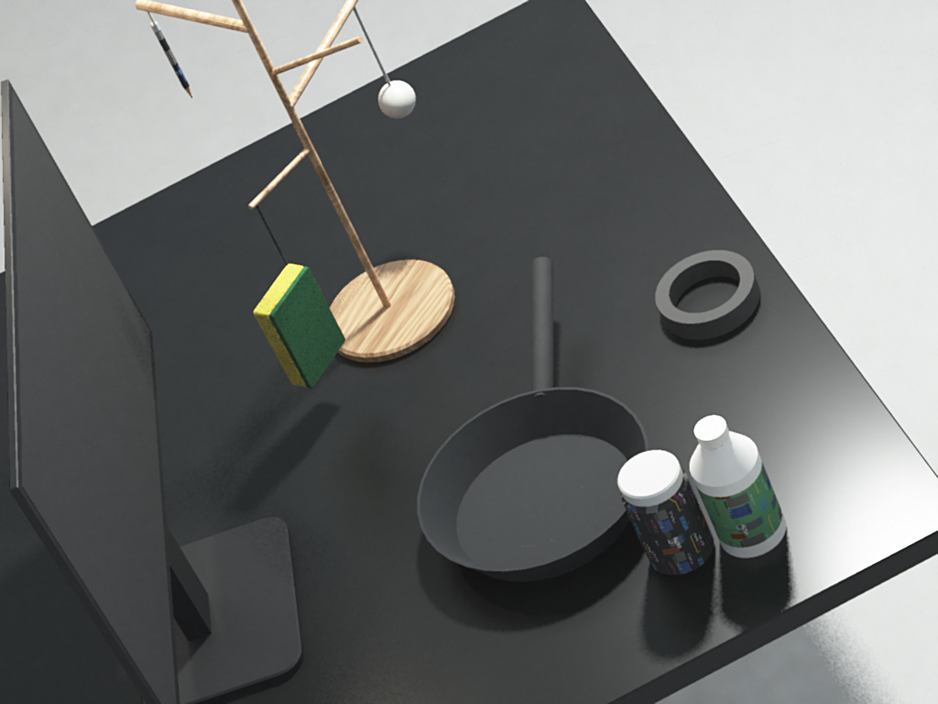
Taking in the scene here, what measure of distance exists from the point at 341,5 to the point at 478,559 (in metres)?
2.125

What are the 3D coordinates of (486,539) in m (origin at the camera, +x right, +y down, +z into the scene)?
(0.018, 0.185, 3.120)

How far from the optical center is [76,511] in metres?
2.779

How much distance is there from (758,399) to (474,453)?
0.291m

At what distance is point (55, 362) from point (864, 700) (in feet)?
4.139

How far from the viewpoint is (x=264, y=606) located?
3.150 m

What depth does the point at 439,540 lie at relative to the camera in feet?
10.171

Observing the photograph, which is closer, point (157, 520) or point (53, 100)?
point (157, 520)

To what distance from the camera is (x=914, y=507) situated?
2.967 m

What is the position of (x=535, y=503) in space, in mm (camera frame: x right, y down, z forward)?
(66, 150, 3133)

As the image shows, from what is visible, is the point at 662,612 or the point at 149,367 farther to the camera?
the point at 149,367

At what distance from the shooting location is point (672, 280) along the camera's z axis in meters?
3.265

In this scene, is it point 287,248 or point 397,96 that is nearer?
point 397,96

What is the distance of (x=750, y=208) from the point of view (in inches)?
173.33

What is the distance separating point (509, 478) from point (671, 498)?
0.273m

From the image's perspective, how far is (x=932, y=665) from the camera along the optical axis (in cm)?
372.9

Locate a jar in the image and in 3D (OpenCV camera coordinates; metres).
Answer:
[665,512], at (0.183, 0.150, 2.941)

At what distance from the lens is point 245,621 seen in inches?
123.80

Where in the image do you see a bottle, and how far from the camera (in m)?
[736, 490], 2.930 m
